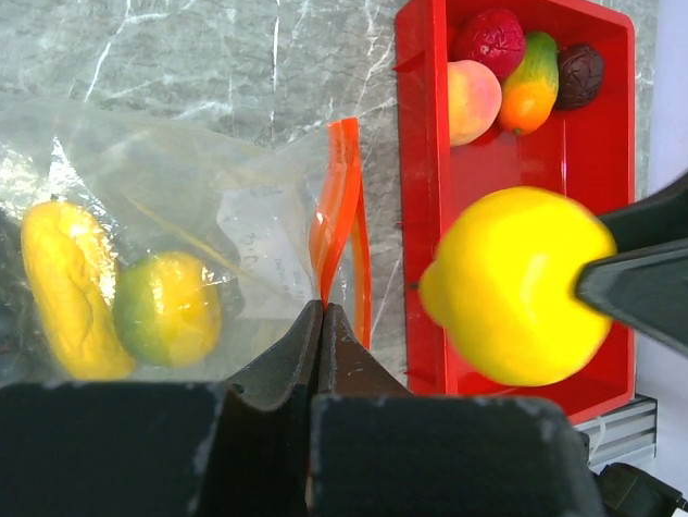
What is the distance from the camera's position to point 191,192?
322 mm

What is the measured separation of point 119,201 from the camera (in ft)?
0.981

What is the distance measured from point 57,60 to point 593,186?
1.779 feet

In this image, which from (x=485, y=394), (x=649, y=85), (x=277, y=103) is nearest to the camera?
(x=277, y=103)

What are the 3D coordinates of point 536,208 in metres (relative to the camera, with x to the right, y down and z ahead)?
(0.068, -0.018, 0.150)

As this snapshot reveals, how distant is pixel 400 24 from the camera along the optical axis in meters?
0.397

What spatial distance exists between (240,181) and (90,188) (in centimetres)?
10.5

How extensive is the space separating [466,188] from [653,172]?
430 mm

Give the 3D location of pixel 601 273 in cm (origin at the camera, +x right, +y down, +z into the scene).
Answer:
(8.6, 0.5, 14.1)

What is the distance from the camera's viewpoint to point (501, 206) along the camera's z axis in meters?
0.155

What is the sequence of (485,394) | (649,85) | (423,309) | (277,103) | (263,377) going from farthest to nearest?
(649,85) > (485,394) > (423,309) > (277,103) > (263,377)

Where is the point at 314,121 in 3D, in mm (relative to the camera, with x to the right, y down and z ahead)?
(-25, -119, 369)

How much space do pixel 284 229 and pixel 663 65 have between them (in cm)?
68.9

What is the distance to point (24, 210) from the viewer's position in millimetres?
272

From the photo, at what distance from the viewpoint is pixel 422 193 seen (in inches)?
14.93

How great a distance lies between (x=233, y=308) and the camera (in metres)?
0.334

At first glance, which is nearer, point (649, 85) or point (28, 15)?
point (28, 15)

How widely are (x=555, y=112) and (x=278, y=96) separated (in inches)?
14.14

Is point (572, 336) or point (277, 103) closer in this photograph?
point (572, 336)

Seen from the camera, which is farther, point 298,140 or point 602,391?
point 602,391

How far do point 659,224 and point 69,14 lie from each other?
370mm

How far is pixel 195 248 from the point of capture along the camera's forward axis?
1.066 ft

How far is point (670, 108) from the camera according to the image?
2.155 ft
